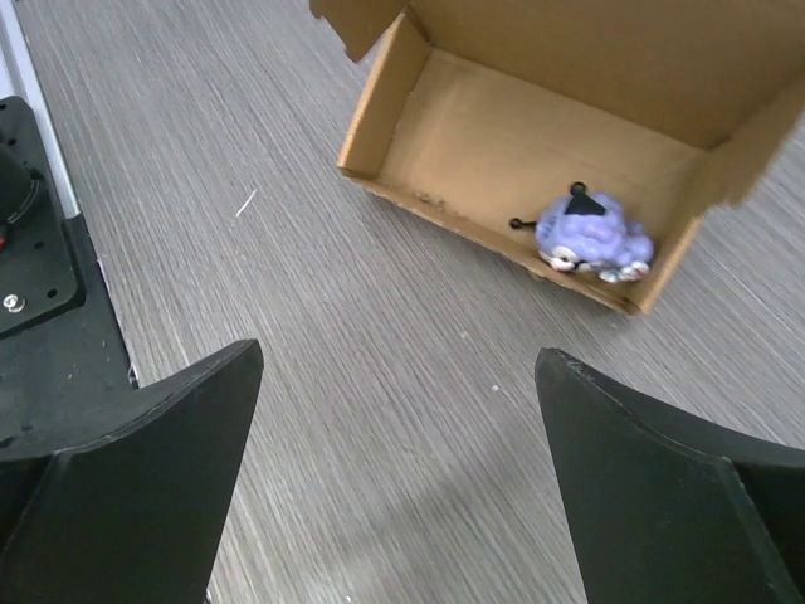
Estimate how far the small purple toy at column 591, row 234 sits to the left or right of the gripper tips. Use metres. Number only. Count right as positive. 0.093
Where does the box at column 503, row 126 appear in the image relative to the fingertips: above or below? Above
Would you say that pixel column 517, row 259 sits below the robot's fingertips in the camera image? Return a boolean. False
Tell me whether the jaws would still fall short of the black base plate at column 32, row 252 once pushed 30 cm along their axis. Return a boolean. False
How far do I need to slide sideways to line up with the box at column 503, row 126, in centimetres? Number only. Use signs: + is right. 6.1
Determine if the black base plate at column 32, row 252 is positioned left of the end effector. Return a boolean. True
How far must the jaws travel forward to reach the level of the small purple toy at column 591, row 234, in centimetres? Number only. 9.5
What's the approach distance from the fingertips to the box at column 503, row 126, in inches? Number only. 7.3
